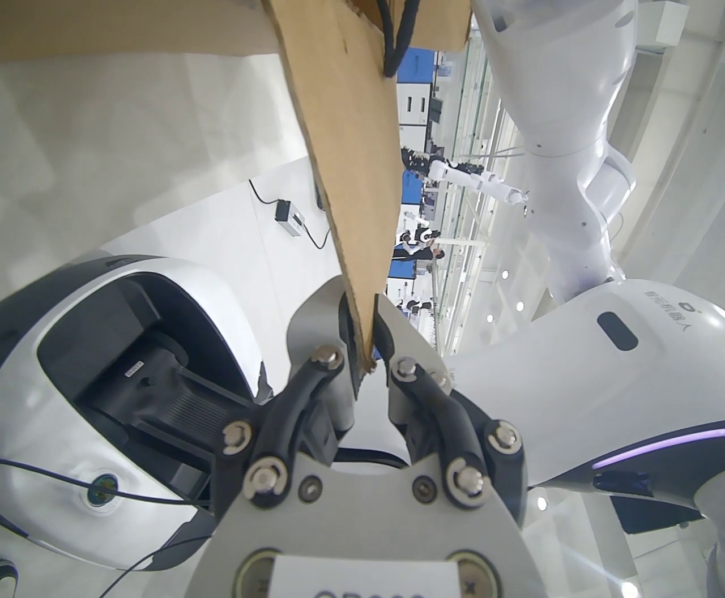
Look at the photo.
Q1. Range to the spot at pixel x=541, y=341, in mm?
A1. The spot at pixel x=541, y=341 sits about 397 millimeters away.

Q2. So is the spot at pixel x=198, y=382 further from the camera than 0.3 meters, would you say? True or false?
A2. true

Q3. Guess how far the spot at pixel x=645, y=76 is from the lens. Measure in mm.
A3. I'd estimate 3428 millimeters.

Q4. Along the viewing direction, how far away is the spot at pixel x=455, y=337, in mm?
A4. Its depth is about 7524 millimeters.

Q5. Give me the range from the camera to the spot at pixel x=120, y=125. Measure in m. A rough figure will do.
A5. The depth is 0.17 meters.

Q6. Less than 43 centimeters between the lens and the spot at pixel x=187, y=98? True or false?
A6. true

